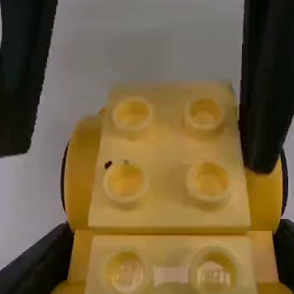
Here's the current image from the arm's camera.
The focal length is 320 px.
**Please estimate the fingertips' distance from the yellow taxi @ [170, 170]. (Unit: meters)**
0.034 m.

